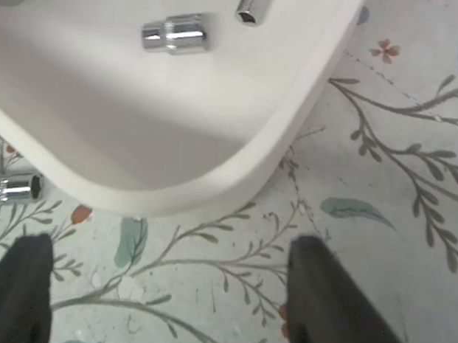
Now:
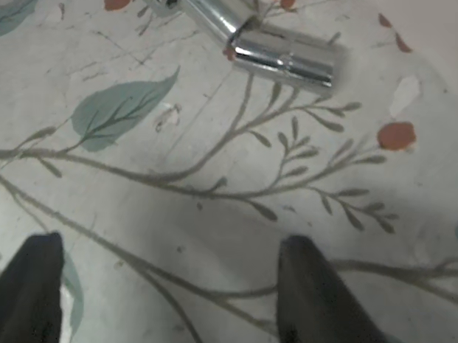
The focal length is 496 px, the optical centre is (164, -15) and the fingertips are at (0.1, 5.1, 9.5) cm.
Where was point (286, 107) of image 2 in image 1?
[19, 219]
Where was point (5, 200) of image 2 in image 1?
out of view
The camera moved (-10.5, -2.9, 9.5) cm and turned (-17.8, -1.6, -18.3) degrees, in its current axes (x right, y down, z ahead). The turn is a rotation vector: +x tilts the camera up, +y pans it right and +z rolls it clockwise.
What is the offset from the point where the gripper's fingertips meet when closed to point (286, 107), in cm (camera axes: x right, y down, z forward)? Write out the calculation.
In image 1: (19, 219)
Lens distortion: small
Without the rotation = (19, 219) rotated by (17.8, 1.6, 18.3) degrees = (7, 2)
Parallax in x = 7 - 286 = -279 px
Pixels from centre = 7 - 164 = -157 px
Depth = (focal length * move right - pixels from centre * move ahead) / parallax = (496 * (-10.5) - (-157) * 9.5) / (-279) = (-5208 - (-1491.5)) / (-279) = -3716.5 / (-279) = 13.3 cm
Right of the camera ≈ 3.3 cm
Down from the camera ≈ 3.1 cm
Offset = (right, down, depth) - fingertips = (3.3, 3.1, 13.3) - (0.1, 5.1, 9.5) = (3.2, -2.0, 3.8) cm
Between the fingers? no
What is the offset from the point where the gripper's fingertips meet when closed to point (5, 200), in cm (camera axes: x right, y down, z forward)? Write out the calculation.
In image 1: out of view, so can't triangulate
Depth by eye ≈ 13.5 cm
Right of the camera ≈ -4.3 cm
Down from the camera ≈ 5.5 cm
Offset = (right, down, depth) - fingertips = (-4.3, 5.5, 13.5) - (0.1, 5.1, 9.5) = (-4.4, 0.4, 4.0) cm
Between the fingers? no
